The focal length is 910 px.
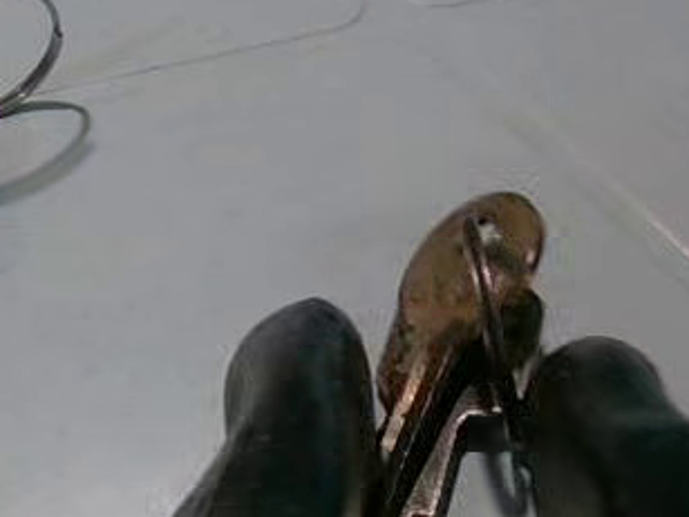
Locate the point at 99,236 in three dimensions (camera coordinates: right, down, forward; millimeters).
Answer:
(-34, -3, 128)

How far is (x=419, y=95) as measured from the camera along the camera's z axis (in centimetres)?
14.8

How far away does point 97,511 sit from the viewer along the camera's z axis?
10.0 cm

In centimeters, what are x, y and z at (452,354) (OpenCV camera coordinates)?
(1.4, 1.2, 11.4)

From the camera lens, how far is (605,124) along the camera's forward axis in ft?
0.474

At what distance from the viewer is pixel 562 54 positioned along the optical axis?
0.513 ft

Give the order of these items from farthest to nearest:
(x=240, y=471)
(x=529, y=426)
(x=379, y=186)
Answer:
1. (x=379, y=186)
2. (x=529, y=426)
3. (x=240, y=471)

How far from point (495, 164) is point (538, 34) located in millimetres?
35

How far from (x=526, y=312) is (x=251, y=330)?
3.7 cm

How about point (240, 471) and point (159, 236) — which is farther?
point (159, 236)

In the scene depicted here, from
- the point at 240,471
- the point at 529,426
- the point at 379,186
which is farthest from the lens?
the point at 379,186

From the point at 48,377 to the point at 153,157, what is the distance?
1.59 inches

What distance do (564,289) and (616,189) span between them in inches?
0.94

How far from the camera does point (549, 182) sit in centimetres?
13.4

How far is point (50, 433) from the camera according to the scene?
10.6cm

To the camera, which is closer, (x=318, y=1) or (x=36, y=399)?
(x=36, y=399)

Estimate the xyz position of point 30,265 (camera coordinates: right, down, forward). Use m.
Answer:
(-0.043, 0.001, 0.124)

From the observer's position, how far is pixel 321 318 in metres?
0.112

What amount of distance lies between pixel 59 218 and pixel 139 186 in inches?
0.48

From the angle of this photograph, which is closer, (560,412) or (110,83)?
(560,412)

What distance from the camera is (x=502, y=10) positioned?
0.165 meters

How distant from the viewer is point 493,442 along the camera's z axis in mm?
114
